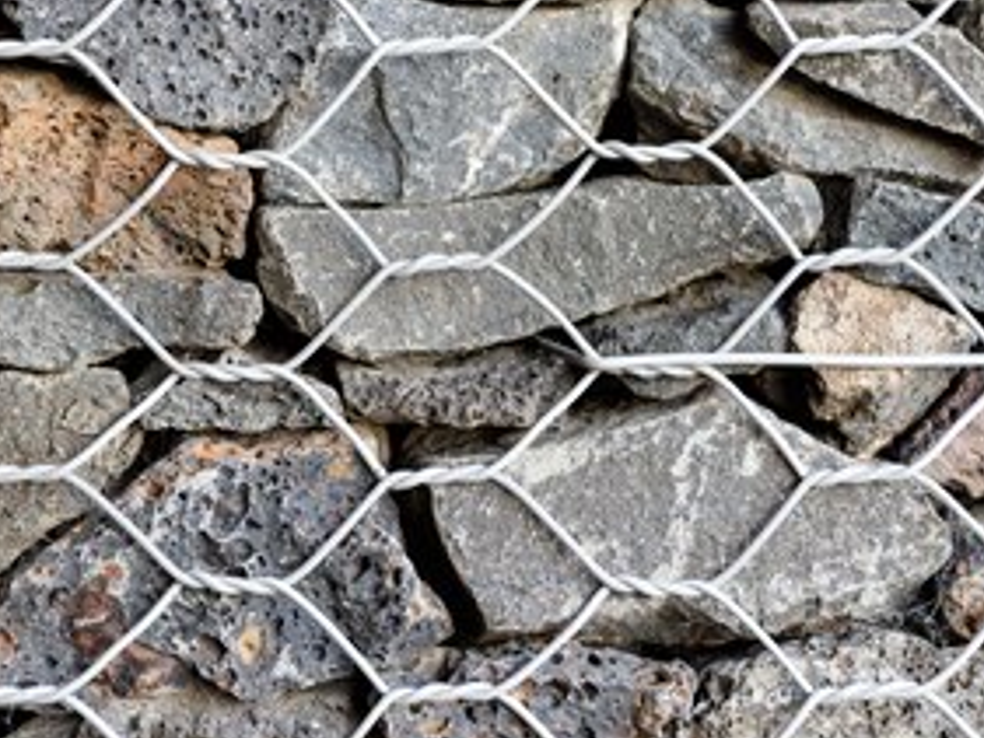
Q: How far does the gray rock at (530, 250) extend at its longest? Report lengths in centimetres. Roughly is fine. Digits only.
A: 20
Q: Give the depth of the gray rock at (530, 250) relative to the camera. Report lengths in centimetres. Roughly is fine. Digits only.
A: 130
